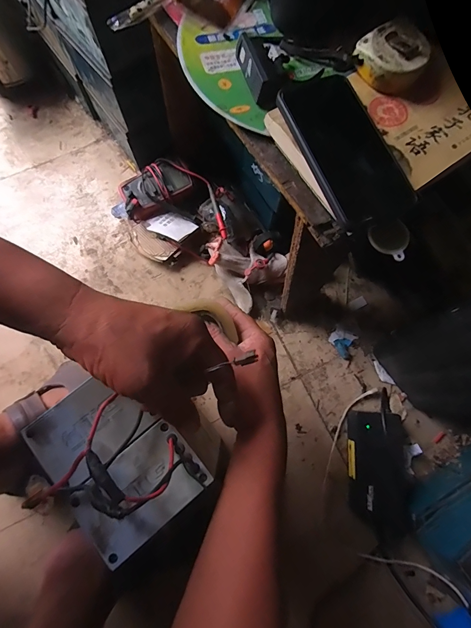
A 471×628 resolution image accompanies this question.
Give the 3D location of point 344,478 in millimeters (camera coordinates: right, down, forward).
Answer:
(178, 269, 546)

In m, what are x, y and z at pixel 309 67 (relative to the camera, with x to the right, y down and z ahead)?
(0.084, -0.282, 0.382)

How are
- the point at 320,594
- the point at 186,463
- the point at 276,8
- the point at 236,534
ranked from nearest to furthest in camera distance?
the point at 236,534 < the point at 186,463 < the point at 276,8 < the point at 320,594

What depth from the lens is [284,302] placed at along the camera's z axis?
555 millimetres

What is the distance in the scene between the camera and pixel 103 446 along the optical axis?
30.6cm

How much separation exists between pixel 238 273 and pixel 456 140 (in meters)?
0.351

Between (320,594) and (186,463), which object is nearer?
(186,463)

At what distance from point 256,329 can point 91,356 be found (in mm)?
202

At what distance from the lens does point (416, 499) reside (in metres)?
0.506

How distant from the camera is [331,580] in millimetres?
501

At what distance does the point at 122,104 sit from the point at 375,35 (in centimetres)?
37.5

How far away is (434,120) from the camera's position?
0.347 meters

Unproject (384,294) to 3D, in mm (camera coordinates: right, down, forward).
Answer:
(277, -35, 620)

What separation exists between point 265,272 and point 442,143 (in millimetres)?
303

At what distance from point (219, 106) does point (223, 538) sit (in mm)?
414

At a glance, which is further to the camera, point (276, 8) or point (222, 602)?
point (276, 8)

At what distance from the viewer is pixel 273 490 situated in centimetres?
28.3

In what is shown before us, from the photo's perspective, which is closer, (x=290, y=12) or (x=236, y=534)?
(x=236, y=534)

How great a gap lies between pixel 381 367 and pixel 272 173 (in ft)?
1.315

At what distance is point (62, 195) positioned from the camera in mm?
659

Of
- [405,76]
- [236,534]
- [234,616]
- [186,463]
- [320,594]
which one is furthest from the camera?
[320,594]

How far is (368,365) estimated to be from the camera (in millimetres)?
591

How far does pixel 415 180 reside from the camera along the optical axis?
331 mm
